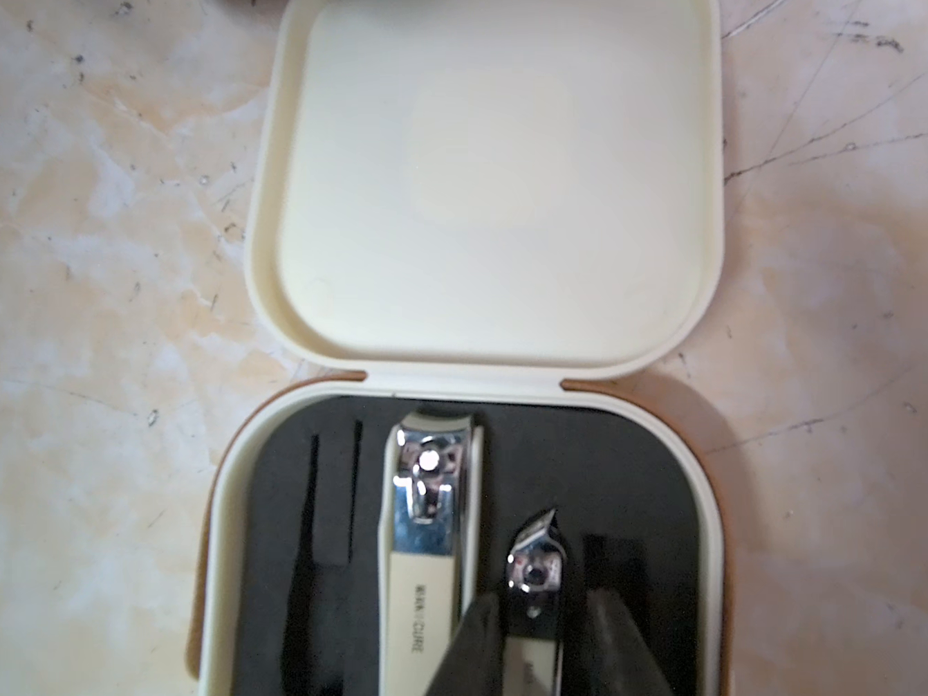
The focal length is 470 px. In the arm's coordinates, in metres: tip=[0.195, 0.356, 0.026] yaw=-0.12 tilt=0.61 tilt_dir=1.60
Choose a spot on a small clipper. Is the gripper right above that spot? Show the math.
Small clipper: pixel (535, 569)
Spot straight below the gripper: (539, 626)
Error right in the image ~ 0.000 m
Error up in the image ~ 0.011 m
Image right, in the arm's axes = (cos(yaw), sin(yaw)) = (cos(-0.12), sin(-0.12)) = (0.993, -0.120)
Image up, in the arm's axes = (-sin(yaw), cos(yaw)) = (0.120, 0.993)
Move = error right * image right + error up * image up = 0.000 * (0.993, -0.120) + 0.011 * (0.120, 0.993) = (0.001, 0.011) m
Target = tip + move = (0.195, 0.356) + (0.001, 0.011) = (0.196, 0.367) m
Length of the move = sqrt(0.001**2 + 0.011**2) = 0.011 m
Lined up (within 0.02 m)? 0.011 < 0.02, so yes
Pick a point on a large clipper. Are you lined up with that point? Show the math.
Large clipper: pixel (428, 539)
Spot straight below the gripper: (539, 626)
Error right in the image ~ -0.024 m
Error up in the image ~ 0.017 m
Image right, in the arm's axes = (cos(yaw), sin(yaw)) = (cos(-0.12), sin(-0.12)) = (0.993, -0.120)
Image up, in the arm's axes = (-sin(yaw), cos(yaw)) = (0.120, 0.993)
Move = error right * image right + error up * image up = -0.024 * (0.993, -0.120) + 0.017 * (0.120, 0.993) = (-0.022, 0.020) m
Target = tip + move = (0.195, 0.356) + (-0.022, 0.020) = (0.173, 0.376) m
Length of the move = sqrt((-0.022)**2 + 0.020**2) = 0.030 m
Lined up (within 0.02 m)? 0.030 >= 0.02, so no
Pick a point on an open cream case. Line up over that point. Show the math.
Open cream case: pixel (708, 539)
Spot straight below the gripper: (539, 626)
Error right in the image ~ 0.038 m
Error up in the image ~ 0.018 m
Image right, in the arm's axes = (cos(yaw), sin(yaw)) = (cos(-0.12), sin(-0.12)) = (0.993, -0.120)
Image up, in the arm's axes = (-sin(yaw), cos(yaw)) = (0.120, 0.993)
Move = error right * image right + error up * image up = 0.038 * (0.993, -0.120) + 0.018 * (0.120, 0.993) = (0.040, 0.013) m
Target = tip + move = (0.195, 0.356) + (0.040, 0.013) = (0.235, 0.369) m
Length of the move = sqrt(0.040**2 + 0.013**2) = 0.042 m
Lined up already (within 0.02 m)? 0.042 >= 0.02, so no
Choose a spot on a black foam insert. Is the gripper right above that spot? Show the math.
Black foam insert: pixel (624, 466)
Spot straight below the gripper: (539, 626)
Error right in the image ~ 0.019 m
Error up in the image ~ 0.033 m
Image right, in the arm's axes = (cos(yaw), sin(yaw)) = (cos(-0.12), sin(-0.12)) = (0.993, -0.120)
Image up, in the arm's axes = (-sin(yaw), cos(yaw)) = (0.120, 0.993)
Move = error right * image right + error up * image up = 0.019 * (0.993, -0.120) + 0.033 * (0.120, 0.993) = (0.023, 0.030) m
Target = tip + move = (0.195, 0.356) + (0.023, 0.030) = (0.218, 0.386) m
Length of the move = sqrt(0.023**2 + 0.030**2) = 0.038 m
Lined up (within 0.02 m)? 0.038 >= 0.02, so no
